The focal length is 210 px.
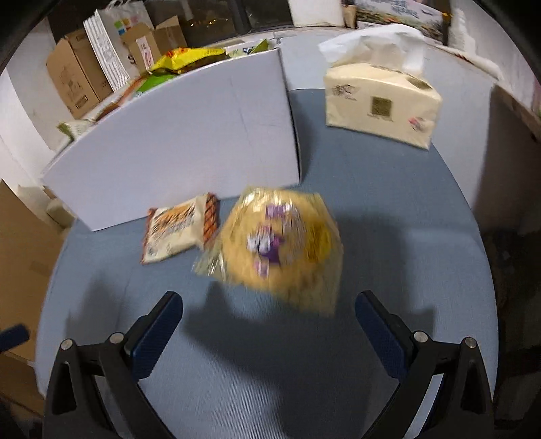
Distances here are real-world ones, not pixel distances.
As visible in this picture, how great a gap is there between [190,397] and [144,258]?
126 millimetres

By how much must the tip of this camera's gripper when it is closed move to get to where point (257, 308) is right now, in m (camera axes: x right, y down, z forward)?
(-0.007, 0.013, 0.003)

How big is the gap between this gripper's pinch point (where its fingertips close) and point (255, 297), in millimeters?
13

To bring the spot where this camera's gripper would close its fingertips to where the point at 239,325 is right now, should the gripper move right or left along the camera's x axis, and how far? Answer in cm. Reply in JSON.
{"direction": "left", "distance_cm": 1.9}

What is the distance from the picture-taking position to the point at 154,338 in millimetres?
72

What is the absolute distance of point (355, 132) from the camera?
21.3 centimetres

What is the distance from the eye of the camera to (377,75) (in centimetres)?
14.6

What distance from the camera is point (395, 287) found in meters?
0.118

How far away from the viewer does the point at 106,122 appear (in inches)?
4.09

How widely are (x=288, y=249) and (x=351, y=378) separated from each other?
0.092 m

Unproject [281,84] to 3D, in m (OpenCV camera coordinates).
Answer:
(0.009, -0.092, 0.104)

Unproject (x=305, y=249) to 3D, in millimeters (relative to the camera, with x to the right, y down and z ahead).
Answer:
(24, 10, 127)

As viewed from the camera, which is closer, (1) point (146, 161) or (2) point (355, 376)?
(2) point (355, 376)

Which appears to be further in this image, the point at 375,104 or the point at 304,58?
the point at 304,58

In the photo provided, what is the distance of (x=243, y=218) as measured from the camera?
14.8 centimetres

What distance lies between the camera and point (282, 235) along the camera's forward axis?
0.134m

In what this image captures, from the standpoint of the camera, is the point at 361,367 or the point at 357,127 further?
the point at 357,127

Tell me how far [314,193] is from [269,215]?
54mm

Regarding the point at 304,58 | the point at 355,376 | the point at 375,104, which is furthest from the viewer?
the point at 304,58

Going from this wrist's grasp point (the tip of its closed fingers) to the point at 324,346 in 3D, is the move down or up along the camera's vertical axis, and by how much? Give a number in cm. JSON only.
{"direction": "down", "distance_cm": 3.2}

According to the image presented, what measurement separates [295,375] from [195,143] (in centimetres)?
17.0

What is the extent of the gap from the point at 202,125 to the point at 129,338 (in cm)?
13.2

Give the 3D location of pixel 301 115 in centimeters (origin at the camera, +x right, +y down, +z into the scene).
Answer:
(4.8, -16.5, 25.3)

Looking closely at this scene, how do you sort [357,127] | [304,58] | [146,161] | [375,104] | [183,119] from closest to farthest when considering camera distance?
[183,119]
[146,161]
[375,104]
[357,127]
[304,58]

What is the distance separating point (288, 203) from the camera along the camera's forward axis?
5.72 inches

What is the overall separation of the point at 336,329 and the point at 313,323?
0.016 metres

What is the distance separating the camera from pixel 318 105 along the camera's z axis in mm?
265
